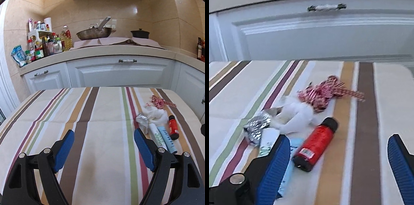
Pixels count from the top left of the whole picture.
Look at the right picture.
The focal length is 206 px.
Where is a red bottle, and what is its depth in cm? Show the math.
Location: (316, 143)
Endpoints: (307, 137), (325, 150)
Apparent size = √((325 − 307)² + (150 − 137)²) = 22 px
Physical size ≈ 2.3 cm
Depth = focal length × physical size ÷ apparent size = 206 × 2.3 ÷ 22 = 21.5 cm
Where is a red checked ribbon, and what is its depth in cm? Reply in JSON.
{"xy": [323, 92], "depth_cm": 28.6}
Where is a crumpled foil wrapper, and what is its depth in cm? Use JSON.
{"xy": [258, 127], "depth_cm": 23.1}
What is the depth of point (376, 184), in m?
0.181
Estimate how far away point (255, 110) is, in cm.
29.4
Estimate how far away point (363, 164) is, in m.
0.205
